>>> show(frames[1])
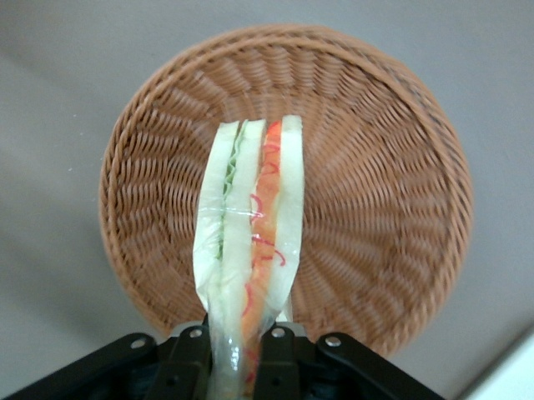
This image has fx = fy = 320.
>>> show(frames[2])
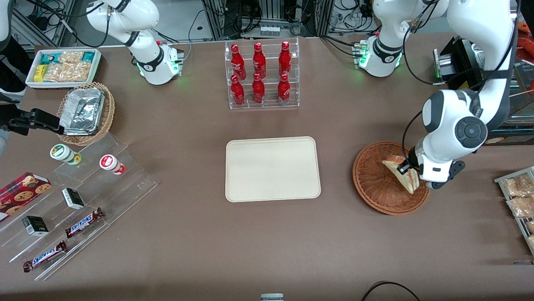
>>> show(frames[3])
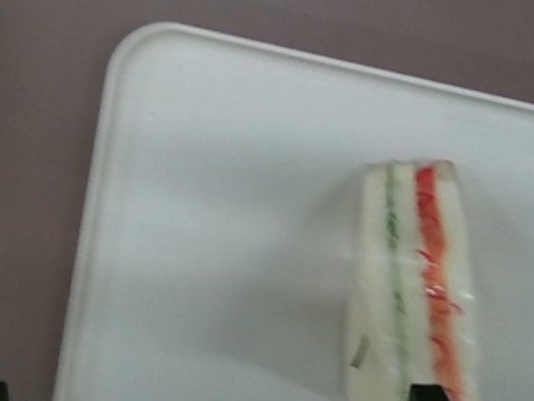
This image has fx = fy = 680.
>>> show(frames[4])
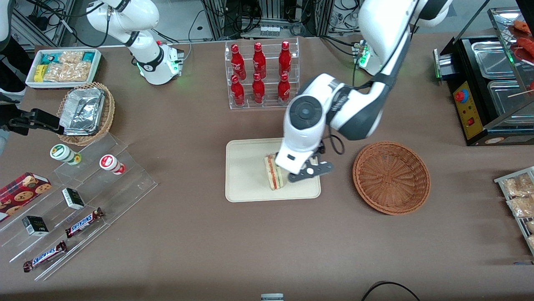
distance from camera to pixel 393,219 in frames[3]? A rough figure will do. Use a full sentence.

The estimated depth of pixel 393,219 in frames[3] from the camera is 14 in.

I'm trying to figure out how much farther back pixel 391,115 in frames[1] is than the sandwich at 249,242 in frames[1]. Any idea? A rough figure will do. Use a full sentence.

The depth gap between the sandwich at 249,242 in frames[1] and the farther pixel 391,115 in frames[1] is 4 in.

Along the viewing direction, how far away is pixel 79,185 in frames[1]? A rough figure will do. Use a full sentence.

From where the picture was taken, pixel 79,185 in frames[1] is about 13 in away.

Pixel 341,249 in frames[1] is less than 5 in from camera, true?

nope

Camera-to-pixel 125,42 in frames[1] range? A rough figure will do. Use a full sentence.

The distance between the lens and pixel 125,42 in frames[1] is 11 in.

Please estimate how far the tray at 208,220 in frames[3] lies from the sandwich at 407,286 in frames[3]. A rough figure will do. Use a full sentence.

Measured point to point, the tray at 208,220 in frames[3] and the sandwich at 407,286 in frames[3] are 5 in apart.

